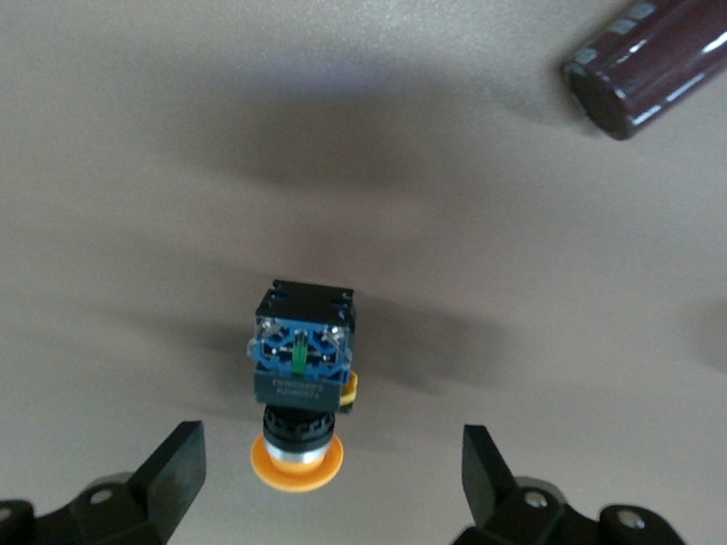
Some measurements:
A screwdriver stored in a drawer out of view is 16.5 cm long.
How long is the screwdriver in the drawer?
The screwdriver is 16.5 cm long.

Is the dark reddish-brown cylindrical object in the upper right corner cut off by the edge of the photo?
Yes, part of it extends beyond the edge of the photo.

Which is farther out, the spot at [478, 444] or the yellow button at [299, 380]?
the yellow button at [299, 380]

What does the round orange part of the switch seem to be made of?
Plastic

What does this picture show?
A push-button switch with a blue and black body lies on a pale surface between two black gripper fingers, with a glossy dark reddish-brown cylinder in the upper right corner.

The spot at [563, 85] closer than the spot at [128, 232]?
yes

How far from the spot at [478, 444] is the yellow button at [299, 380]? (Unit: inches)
2.6 in

